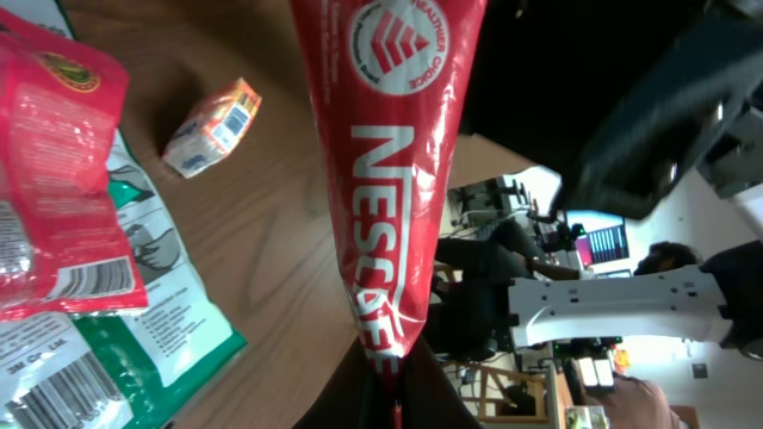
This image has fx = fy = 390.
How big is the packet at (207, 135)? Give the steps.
True size ≈ 8.5 cm
Opposite edges: (179, 171), (248, 86)
Size in the image = √((248 - 179)² + (171 - 86)²) = 109 px
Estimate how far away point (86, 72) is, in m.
0.201
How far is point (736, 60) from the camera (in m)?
0.099
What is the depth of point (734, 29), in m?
0.102
